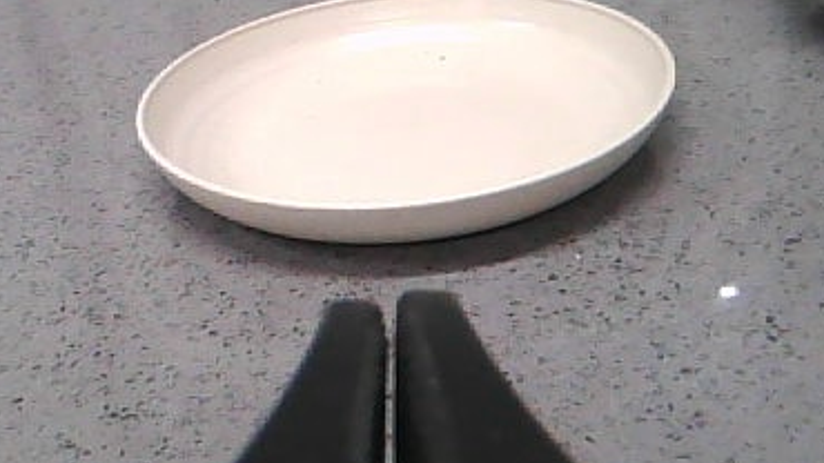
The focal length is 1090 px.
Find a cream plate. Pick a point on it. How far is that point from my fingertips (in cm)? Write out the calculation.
Where the fingertips would meet: pixel (382, 378), depth ≈ 12.0 cm
Cream plate: pixel (404, 110), depth ≈ 41.8 cm
Ahead = object depth - fingertip depth = 41.8 - 12.0 = 29.8 cm
Right of the fingertips ≈ 0.9 cm
Down from the fingertips ≈ -2.8 cm
Distance = sqrt(ahead^2 + right^2 + down^2) = sqrt(29.8^2 + 0.9^2 + (-2.8)^2) = 29.9 cm
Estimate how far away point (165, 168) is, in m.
0.346
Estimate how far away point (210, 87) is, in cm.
43.3
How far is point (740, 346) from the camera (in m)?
0.278
